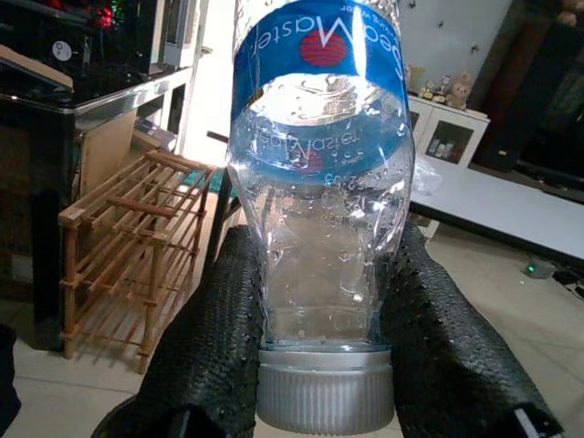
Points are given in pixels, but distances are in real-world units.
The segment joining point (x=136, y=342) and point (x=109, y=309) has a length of 141 millimetres.
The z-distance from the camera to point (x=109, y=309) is 1112 millimetres.
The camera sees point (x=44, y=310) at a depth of 920 millimetres.
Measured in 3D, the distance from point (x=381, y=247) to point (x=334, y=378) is 29 millimetres.
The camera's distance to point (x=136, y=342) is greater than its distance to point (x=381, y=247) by 979 millimetres.
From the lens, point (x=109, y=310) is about 1112 millimetres away.
